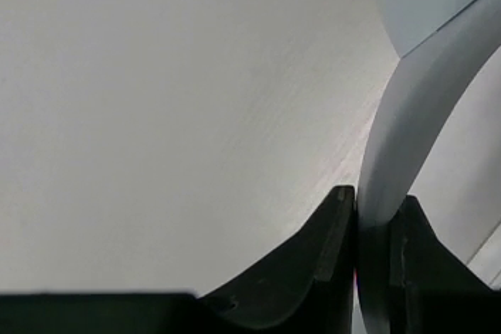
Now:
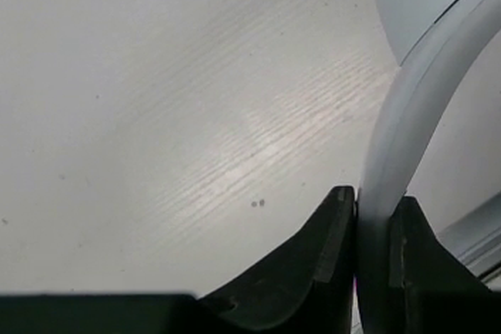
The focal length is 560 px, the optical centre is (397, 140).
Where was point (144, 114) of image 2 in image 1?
[171, 230]
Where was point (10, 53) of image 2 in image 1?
[49, 212]
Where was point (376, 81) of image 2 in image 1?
[360, 134]
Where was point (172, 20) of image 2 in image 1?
[164, 139]
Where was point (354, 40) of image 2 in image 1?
[326, 102]
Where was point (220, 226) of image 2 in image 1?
hidden
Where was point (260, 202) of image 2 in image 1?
hidden
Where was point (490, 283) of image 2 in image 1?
out of view
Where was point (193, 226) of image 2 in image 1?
hidden
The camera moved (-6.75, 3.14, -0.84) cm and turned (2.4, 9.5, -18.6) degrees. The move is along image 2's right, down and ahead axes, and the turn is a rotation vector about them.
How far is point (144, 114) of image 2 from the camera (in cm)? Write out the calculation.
In image 1: (171, 230)
Lens distortion: small
Without the rotation = (171, 230) rotated by (-2.4, -9.5, 18.6) degrees = (31, 163)
Parallax in x = 31 − 144 = -113 px
Pixels from centre = 31 − 397 = -366 px
Depth = (focal length × move right − pixels from centre × move ahead) / parallax = (560 × (-6.75) − (-366) × (-0.84)) / (-113) = (-3780 − 307.44) / (-113) = -4087.44 / (-113) = 36.2 cm
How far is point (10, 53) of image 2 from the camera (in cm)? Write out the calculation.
In image 1: (49, 212)
Lens distortion: too large to triangulate
Estimated depth ≈ 36.1 cm
